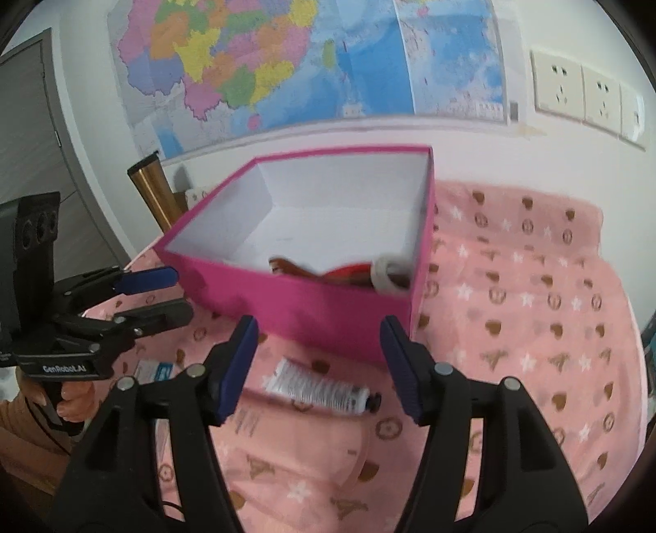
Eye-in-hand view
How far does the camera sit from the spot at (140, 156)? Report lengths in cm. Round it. ~62 cm
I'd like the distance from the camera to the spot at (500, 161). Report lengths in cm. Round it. ~26 cm
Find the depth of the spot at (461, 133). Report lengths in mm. ~269 mm
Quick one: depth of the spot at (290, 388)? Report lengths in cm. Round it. ~20 cm
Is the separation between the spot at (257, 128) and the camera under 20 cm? No
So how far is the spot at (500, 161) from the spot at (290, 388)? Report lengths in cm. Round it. ~37 cm
